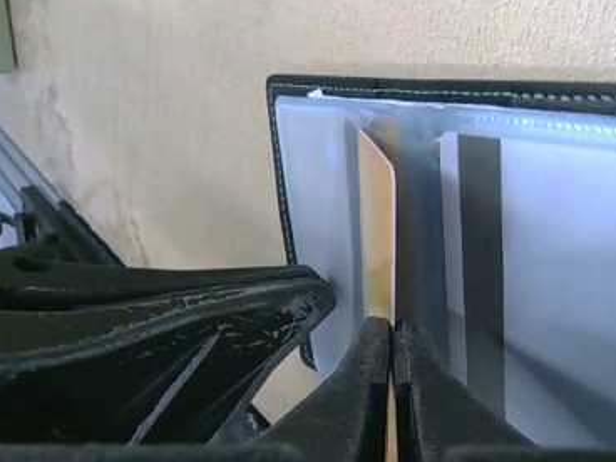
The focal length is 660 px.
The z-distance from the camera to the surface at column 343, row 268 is 0.193 metres.
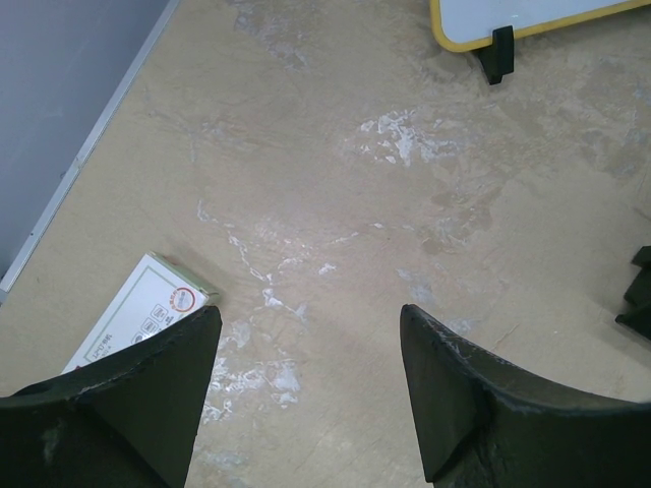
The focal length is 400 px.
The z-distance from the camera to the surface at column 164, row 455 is 0.096 metres.
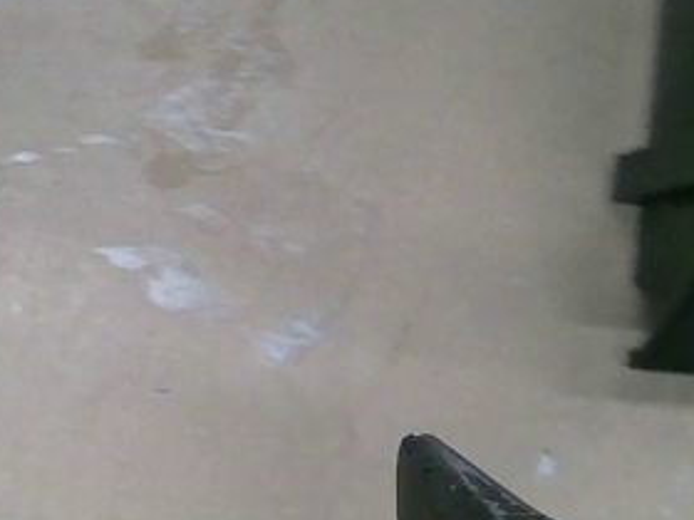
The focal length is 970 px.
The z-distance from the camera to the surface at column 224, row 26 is 0.291 metres.
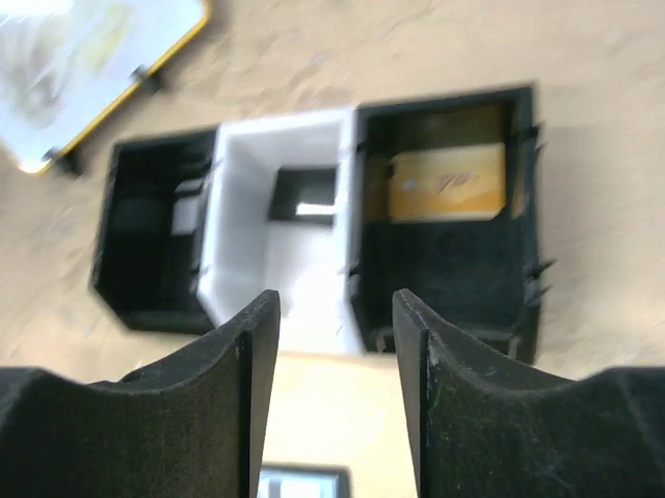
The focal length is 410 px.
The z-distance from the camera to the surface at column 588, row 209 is 0.302 metres.
